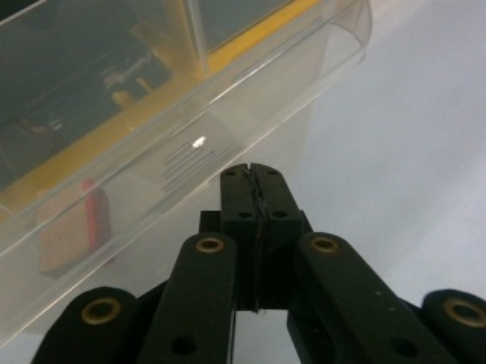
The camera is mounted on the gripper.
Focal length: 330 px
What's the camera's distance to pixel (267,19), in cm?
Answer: 19.8 centimeters
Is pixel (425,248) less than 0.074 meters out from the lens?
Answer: Nope
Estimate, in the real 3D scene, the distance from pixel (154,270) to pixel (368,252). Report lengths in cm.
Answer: 9.8 centimeters
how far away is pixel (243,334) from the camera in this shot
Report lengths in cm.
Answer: 13.8 centimeters
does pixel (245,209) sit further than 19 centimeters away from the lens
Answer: Nope
